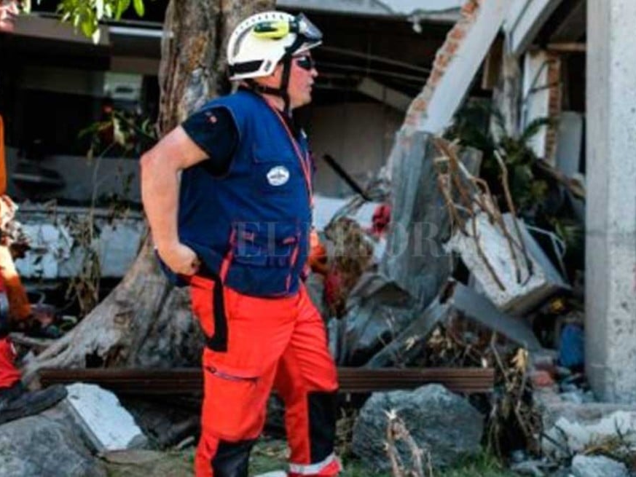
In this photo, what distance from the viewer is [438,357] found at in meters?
5.09

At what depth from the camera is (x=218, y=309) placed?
340 cm

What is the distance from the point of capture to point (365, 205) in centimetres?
680

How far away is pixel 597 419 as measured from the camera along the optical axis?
4.64 m

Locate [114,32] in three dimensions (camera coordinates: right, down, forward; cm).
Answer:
(-195, -197, 981)

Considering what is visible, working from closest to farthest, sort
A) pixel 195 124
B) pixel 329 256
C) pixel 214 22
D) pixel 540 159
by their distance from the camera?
1. pixel 195 124
2. pixel 214 22
3. pixel 329 256
4. pixel 540 159

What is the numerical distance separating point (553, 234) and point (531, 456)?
85.8 inches

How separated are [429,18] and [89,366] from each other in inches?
234

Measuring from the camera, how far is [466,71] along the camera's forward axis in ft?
24.6

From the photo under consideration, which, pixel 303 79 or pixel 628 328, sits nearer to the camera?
pixel 303 79

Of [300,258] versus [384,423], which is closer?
[300,258]

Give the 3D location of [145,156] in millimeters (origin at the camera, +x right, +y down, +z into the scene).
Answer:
(-544, -260, 3233)

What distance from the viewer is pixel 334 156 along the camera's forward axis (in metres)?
11.6

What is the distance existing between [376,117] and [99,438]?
766cm

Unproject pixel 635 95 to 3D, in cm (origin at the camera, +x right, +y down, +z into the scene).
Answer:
(154, -69, 487)

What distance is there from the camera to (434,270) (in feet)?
19.5

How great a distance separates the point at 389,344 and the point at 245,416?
6.39 feet

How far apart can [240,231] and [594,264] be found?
7.76ft

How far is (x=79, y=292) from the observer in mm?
6608

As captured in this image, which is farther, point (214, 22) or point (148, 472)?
point (214, 22)

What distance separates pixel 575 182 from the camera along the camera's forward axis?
7510mm

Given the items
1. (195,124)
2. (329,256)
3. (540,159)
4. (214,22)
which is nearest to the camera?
(195,124)

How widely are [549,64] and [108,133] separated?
374cm
